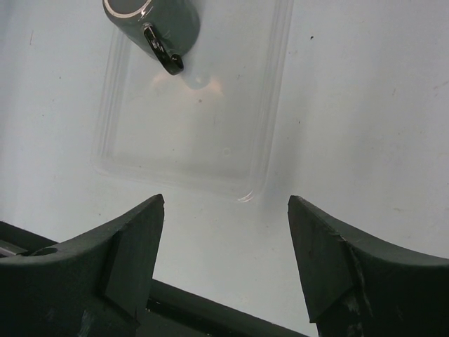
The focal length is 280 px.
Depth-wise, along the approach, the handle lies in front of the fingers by 0.227 metres.
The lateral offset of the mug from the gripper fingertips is 0.072 metres to the left.
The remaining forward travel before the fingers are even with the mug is 0.241 metres.
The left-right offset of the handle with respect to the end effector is 0.064 metres to the left.
